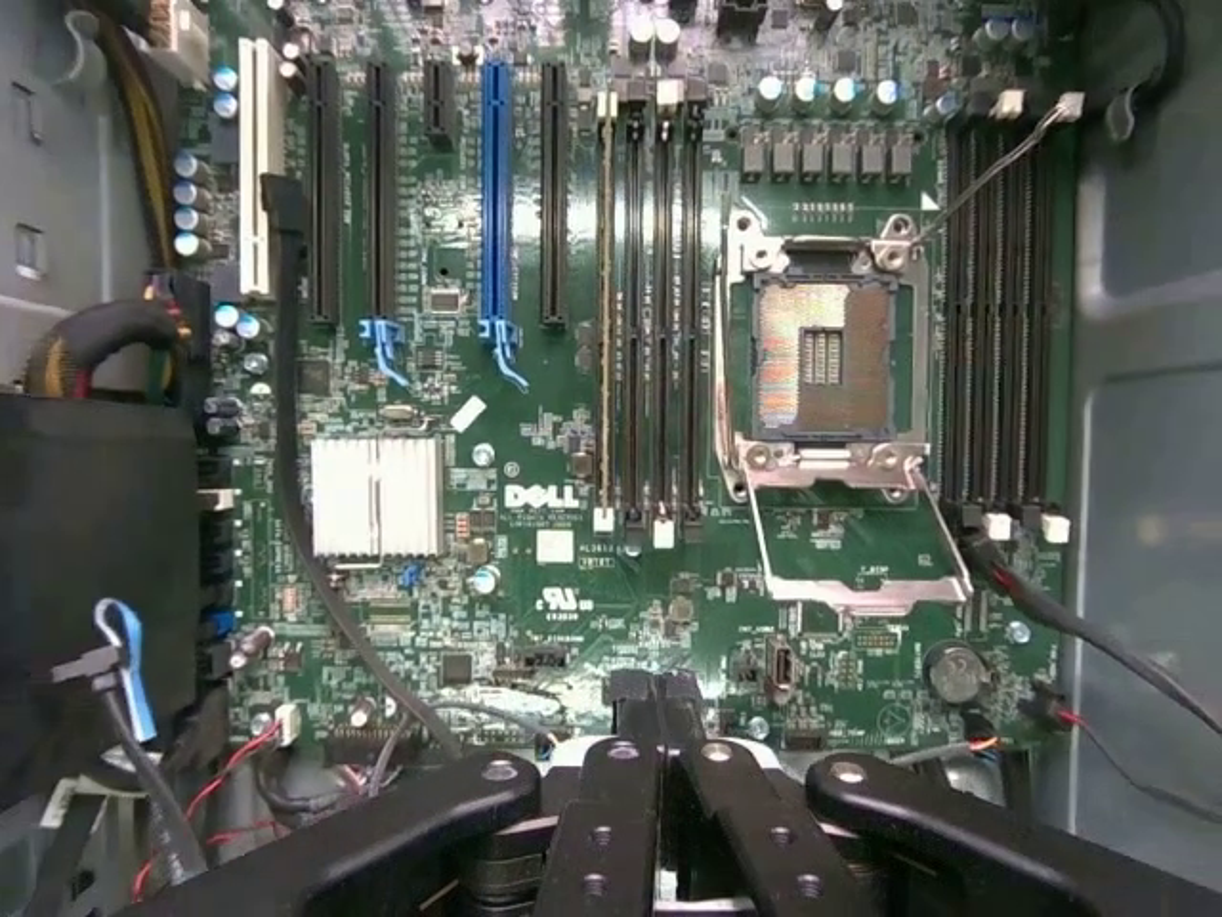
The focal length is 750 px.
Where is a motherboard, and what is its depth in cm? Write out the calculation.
Location: (673, 373)
Endpoints: (214, 379), (1068, 379)
Size in pixels = 1068 - 214 = 854 px
True size ≈ 30.8 cm
Distance from the camera = focal length × true size / size in pixels = 750 × 30.8 / 854 = 27.0 cm
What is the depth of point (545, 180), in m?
0.261
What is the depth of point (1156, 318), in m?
0.233
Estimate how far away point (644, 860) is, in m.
0.079
